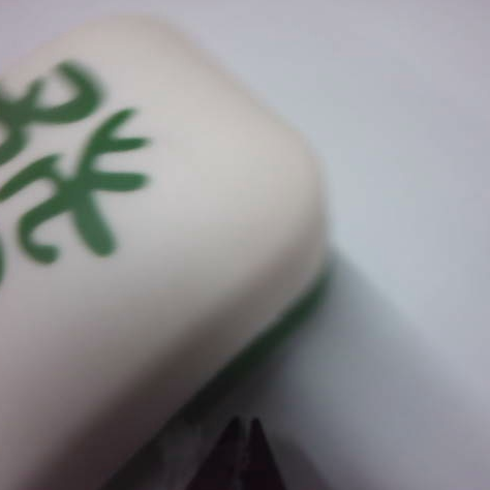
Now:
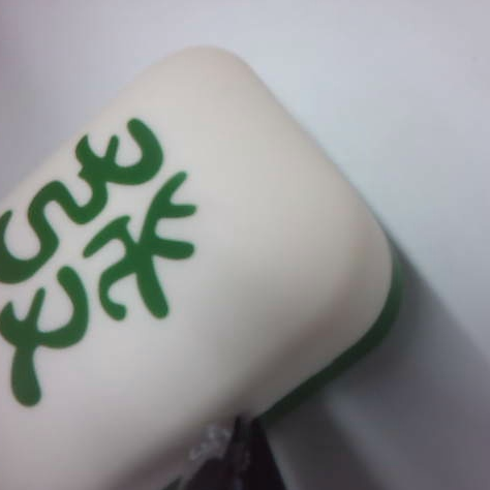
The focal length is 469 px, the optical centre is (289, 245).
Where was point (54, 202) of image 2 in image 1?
moved
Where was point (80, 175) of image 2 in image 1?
moved
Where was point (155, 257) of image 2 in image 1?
moved
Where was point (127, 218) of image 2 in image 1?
moved
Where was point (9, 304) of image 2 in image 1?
out of view
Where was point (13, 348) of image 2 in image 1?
out of view
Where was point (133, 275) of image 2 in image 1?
moved
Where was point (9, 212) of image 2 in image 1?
out of view
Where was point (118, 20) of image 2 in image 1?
out of view
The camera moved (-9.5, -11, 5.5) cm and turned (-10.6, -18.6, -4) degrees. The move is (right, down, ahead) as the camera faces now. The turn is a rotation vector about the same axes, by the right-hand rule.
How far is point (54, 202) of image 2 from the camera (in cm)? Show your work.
In image 1: it moved, so can't triangulate
Depth by eye ~ 11.0 cm
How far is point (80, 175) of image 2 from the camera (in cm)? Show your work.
In image 1: it moved, so can't triangulate
Depth by eye ~ 11.0 cm
